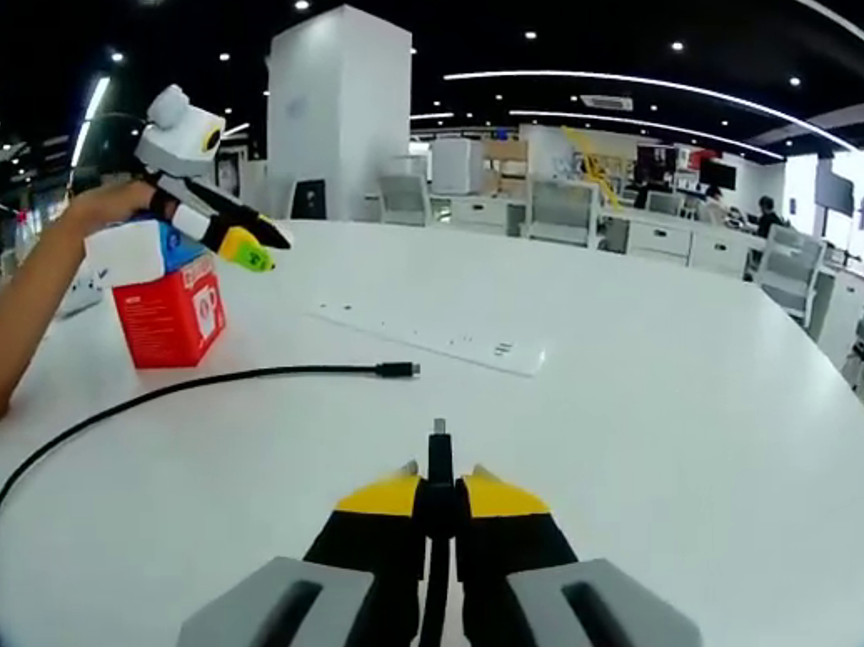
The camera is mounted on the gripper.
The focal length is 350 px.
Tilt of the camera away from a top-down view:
65°
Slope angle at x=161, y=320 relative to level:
89°
